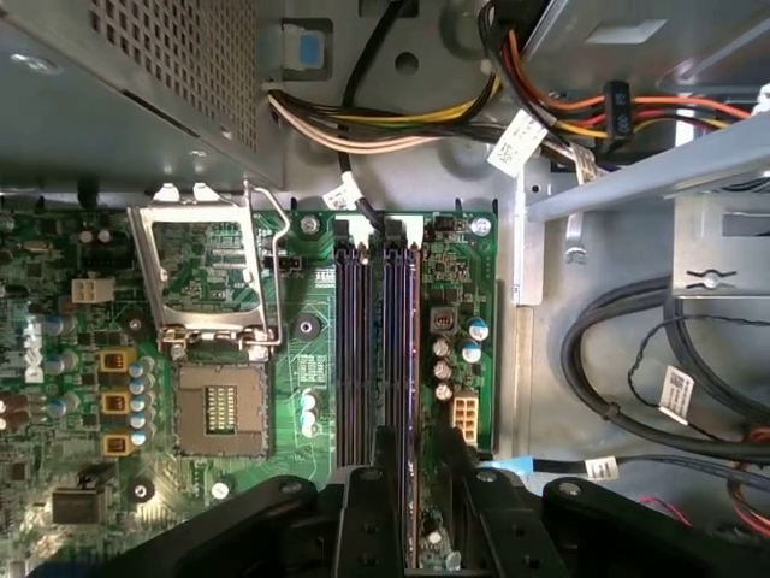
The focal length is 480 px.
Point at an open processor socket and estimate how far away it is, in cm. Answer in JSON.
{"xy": [218, 411], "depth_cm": 20.6}
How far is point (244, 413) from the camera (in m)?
0.20
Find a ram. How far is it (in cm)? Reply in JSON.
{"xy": [409, 349], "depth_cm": 19.4}
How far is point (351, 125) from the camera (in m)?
0.19
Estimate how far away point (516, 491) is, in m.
0.11
